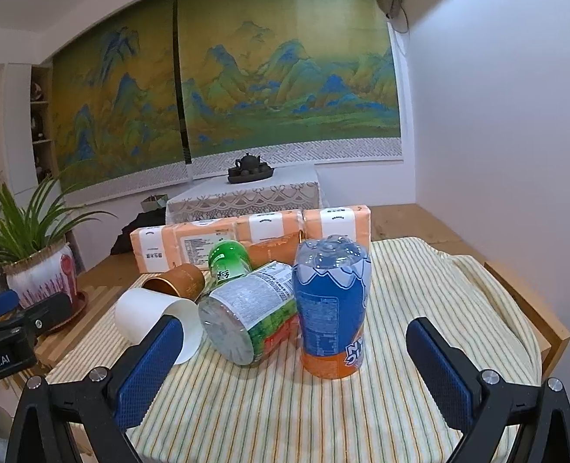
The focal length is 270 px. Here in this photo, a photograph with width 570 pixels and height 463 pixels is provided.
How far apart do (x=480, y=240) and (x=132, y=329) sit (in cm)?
129.1

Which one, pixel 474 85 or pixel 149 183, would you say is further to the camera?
pixel 149 183

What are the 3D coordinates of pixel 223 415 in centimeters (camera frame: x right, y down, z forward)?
(-5.7, 16.5, 19.5)

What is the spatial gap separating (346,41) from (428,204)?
1.23m

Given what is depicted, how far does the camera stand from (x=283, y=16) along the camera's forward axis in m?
1.40

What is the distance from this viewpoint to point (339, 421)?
0.586ft

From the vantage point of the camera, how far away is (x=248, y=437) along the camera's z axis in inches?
6.78

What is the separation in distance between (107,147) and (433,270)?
233.0 cm

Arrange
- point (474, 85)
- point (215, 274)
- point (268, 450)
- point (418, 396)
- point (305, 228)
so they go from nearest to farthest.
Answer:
point (268, 450) → point (418, 396) → point (215, 274) → point (305, 228) → point (474, 85)

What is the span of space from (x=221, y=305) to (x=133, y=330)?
120 millimetres

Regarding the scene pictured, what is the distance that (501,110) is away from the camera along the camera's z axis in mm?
685

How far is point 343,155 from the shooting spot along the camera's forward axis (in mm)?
1723

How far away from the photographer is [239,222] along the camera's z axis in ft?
1.48

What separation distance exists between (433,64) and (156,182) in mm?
2016

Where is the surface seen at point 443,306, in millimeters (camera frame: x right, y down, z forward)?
(202, 95, 291)

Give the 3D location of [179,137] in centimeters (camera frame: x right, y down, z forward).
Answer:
(-75.9, -67.3, 173.1)

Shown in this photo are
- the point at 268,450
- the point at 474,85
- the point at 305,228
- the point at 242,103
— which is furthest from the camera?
the point at 242,103

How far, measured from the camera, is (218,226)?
17.80 inches

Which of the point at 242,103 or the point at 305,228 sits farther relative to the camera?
the point at 242,103

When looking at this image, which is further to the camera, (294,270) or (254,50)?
(254,50)

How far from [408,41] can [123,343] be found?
202.6cm

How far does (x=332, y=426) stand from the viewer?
0.17 m

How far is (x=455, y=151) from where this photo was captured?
1.12 meters
